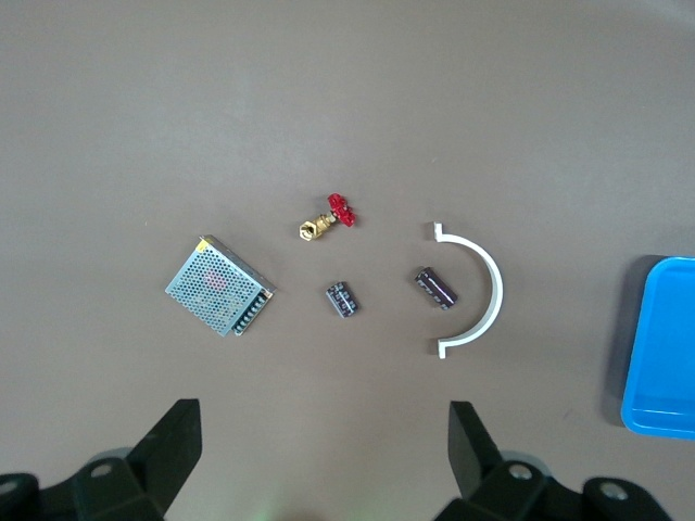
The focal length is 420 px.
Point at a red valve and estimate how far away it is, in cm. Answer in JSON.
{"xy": [341, 211], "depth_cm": 56.9}
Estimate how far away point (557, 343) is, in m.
0.627
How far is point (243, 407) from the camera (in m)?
0.672
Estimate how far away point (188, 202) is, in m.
0.625
